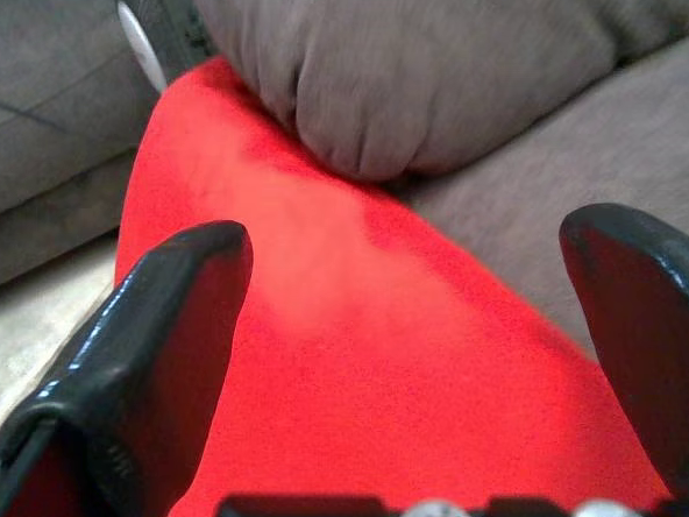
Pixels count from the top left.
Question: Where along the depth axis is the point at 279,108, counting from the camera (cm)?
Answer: 21.3

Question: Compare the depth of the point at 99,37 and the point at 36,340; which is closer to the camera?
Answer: point at 99,37

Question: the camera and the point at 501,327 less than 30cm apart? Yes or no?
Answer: yes

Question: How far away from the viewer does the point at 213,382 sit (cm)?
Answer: 7.8

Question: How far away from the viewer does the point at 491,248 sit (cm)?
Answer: 18.9

